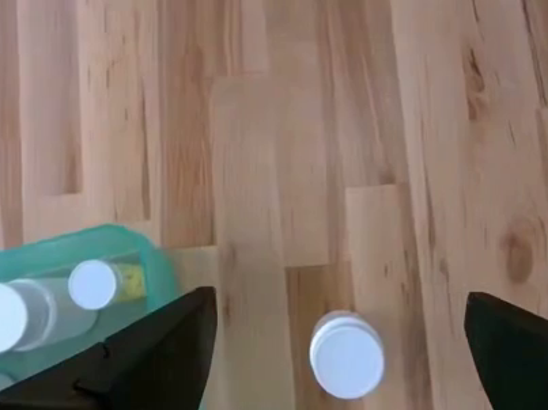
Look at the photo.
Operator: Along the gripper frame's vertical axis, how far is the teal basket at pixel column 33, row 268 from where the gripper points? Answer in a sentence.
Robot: It's 42 mm down in the gripper's frame.
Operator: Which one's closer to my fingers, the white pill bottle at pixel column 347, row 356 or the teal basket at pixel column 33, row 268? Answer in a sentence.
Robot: Closest is the white pill bottle.
